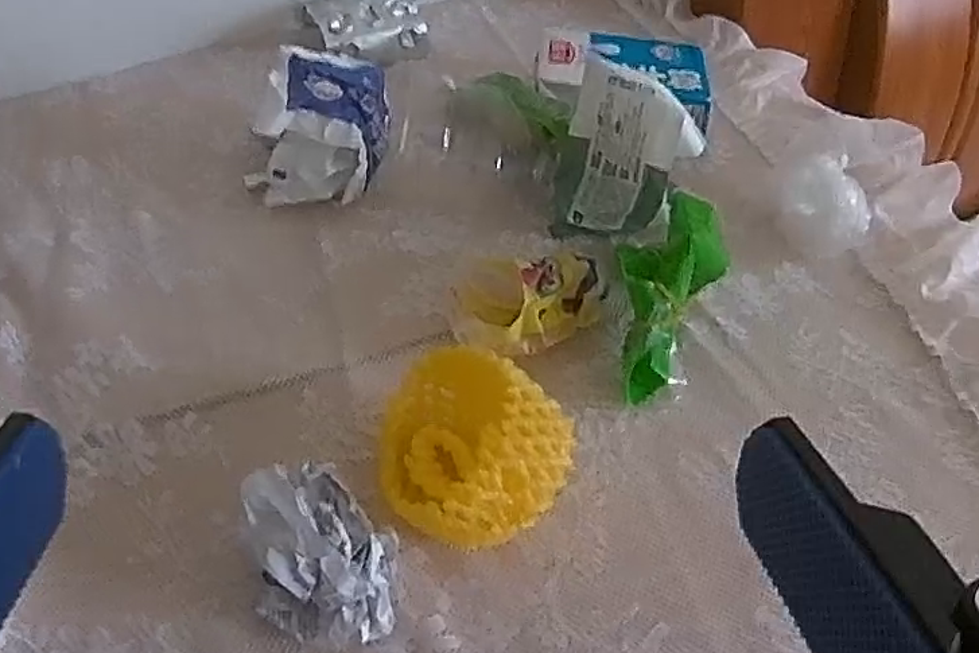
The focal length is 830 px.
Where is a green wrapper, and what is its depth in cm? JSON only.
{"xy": [665, 273], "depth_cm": 35.9}
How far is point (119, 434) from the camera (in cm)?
35.8
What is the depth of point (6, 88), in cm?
54.7
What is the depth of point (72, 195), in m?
0.474
